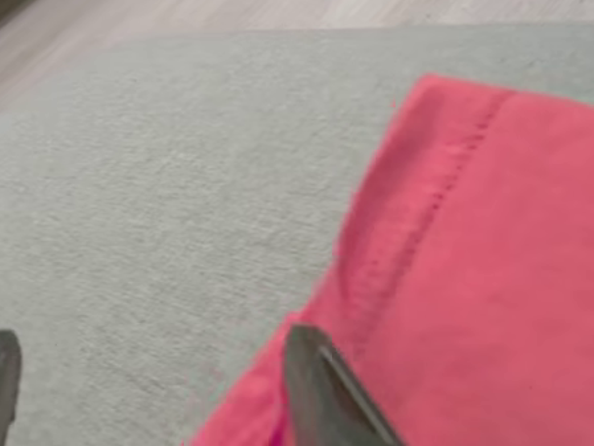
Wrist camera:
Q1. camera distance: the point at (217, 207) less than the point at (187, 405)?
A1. No.

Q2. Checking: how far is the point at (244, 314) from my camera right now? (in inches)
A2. 8.0

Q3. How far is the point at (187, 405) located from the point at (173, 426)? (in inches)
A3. 0.3

